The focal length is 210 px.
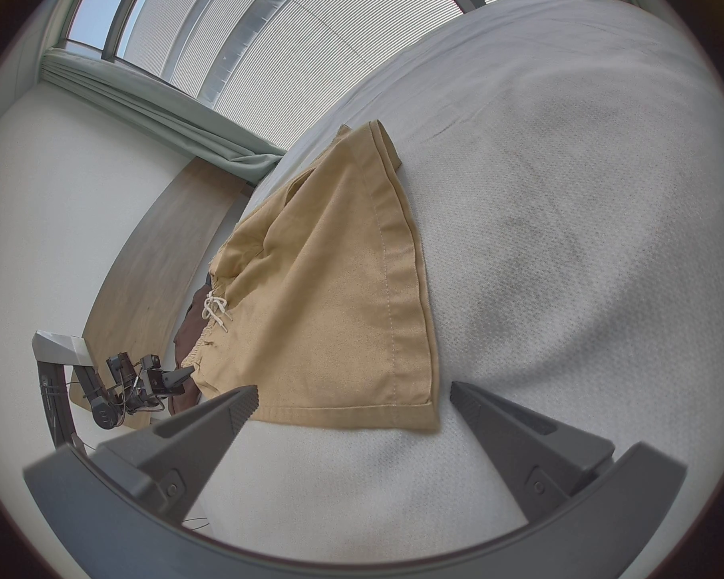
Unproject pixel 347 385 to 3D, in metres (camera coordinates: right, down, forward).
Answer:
(-0.007, 0.051, 0.104)

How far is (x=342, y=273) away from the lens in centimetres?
14.0

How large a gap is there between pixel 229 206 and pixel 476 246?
1377 millimetres

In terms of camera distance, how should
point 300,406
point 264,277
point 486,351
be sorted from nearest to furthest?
point 486,351, point 300,406, point 264,277

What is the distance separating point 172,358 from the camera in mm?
667

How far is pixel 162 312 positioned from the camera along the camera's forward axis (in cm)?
68.0

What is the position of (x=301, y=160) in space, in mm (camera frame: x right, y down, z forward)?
(-160, -344, 485)

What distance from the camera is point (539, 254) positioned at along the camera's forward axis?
0.066 m

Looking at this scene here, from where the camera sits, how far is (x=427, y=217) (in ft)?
0.376

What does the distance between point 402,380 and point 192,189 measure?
55.90 inches

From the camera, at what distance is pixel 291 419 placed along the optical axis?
0.415ft

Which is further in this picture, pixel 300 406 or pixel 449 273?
pixel 300 406

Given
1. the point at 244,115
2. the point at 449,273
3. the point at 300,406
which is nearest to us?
the point at 449,273

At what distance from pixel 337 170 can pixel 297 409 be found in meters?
0.176

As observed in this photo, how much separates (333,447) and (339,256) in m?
0.120

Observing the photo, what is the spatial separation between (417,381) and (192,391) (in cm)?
50.3

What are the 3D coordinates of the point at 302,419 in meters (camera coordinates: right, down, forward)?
(-0.038, 0.085, 0.119)

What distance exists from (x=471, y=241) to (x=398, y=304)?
0.047 meters

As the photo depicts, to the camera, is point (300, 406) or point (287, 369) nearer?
point (300, 406)

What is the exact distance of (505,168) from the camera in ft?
0.285

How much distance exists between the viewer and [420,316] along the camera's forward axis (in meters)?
0.094

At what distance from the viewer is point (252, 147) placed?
3.153 feet

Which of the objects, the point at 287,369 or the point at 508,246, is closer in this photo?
the point at 508,246
